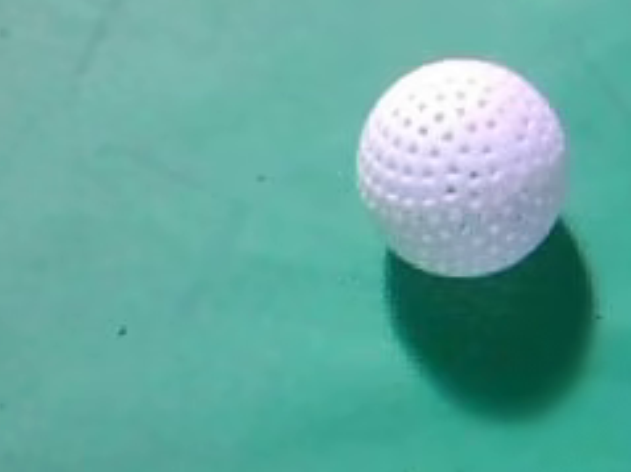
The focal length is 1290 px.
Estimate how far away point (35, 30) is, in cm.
28.0
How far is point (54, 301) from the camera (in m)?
0.262
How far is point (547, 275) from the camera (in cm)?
26.5
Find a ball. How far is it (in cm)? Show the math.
Location: (463, 143)
Edges: (462, 59), (462, 275)
Apparent size = 275 - 59 = 216 px
Actual size ≈ 4.0 cm
Distance from the camera = focal length * actual size / apparent size = 1290 * 4.0 / 216 = 23.9 cm
